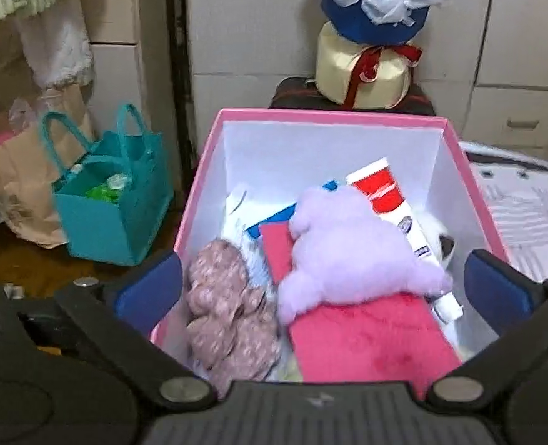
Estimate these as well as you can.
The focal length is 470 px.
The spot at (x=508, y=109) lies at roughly 43.9 in from the camera.
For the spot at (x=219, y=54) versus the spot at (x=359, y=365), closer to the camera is the spot at (x=359, y=365).
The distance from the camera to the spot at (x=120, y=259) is 41.0 in.
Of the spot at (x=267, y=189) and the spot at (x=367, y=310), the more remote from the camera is the spot at (x=267, y=189).
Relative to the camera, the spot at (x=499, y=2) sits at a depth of 36.2 in.
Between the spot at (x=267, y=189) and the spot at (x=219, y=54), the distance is 27.5 in.
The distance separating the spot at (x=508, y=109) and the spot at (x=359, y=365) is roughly 43.5 in.
